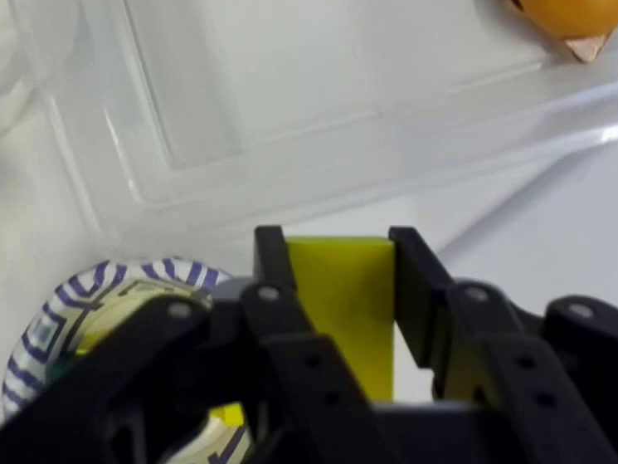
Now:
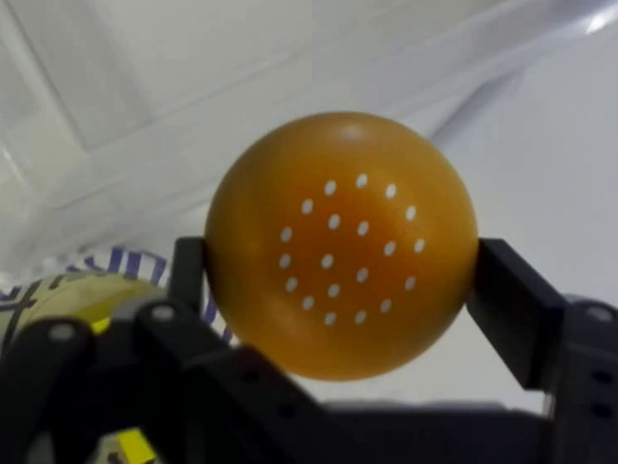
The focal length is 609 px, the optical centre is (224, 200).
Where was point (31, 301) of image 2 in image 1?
[99, 304]
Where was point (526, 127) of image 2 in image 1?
[581, 212]
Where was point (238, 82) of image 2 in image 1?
[325, 130]
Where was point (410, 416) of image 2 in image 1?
on the gripper
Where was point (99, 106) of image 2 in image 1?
[196, 131]
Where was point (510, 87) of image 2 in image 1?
[570, 173]
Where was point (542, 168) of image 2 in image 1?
[592, 252]
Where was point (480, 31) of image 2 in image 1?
[549, 118]
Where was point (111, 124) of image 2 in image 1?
[204, 149]
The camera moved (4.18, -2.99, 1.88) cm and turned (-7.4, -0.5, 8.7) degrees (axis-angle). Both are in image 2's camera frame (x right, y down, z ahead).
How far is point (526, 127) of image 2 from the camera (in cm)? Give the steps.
Same point in image 1: (581, 212)
Lens distortion: small
With the camera's turn undone = (581, 212) rotated by (7.4, 0.5, -8.7) degrees = (584, 78)
Disparity in x = 584 − 526 = 58 px
Pixels from centre = 584 − 224 = 360 px
Depth = (focal length × move right − pixels from centre × move ahead) ÷ disparity = (609 × 4.18 − 360 × 1.88) ÷ 58 = (2545.62 − 676.8) ÷ 58 = 1868.82 ÷ 58 = 32.2 cm
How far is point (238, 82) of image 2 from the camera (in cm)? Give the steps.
Same point in image 1: (325, 130)
Lens distortion: small
With the camera's turn undone = (325, 130) rotated by (7.4, 0.5, -8.7) degrees = (315, 33)
Disparity in x = 315 − 238 = 77 px
Pixels from centre = 315 − 224 = 91 px
Depth = (focal length × move right − pixels from centre × move ahead) ÷ disparity = (609 × 4.18 − 91 × 1.88) ÷ 77 = (2545.62 − 171.08) ÷ 77 = 2374.54 ÷ 77 = 30.8 cm
